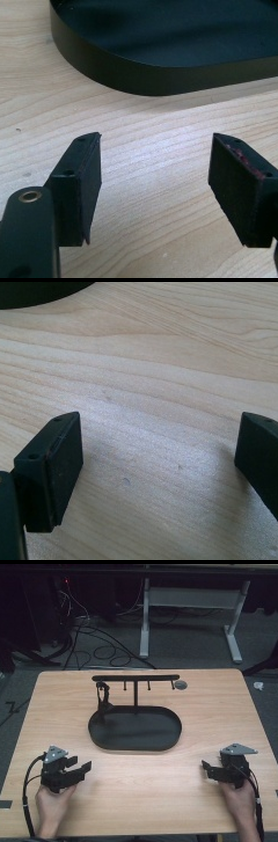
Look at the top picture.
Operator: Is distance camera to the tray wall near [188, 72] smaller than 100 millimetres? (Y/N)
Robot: N
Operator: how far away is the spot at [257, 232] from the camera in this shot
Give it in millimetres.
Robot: Around 75 millimetres
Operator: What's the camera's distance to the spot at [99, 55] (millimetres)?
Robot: Around 166 millimetres
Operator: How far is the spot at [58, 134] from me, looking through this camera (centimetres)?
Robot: Around 15.5 centimetres
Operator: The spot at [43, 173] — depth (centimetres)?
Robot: Around 14.0 centimetres
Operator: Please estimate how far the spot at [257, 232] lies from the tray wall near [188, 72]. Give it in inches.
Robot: Around 5.0 inches
